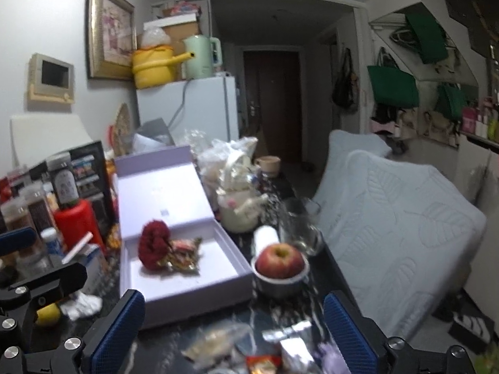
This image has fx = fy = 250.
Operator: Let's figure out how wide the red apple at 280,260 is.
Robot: 7.8 cm.
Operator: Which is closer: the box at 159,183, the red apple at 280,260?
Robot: The red apple.
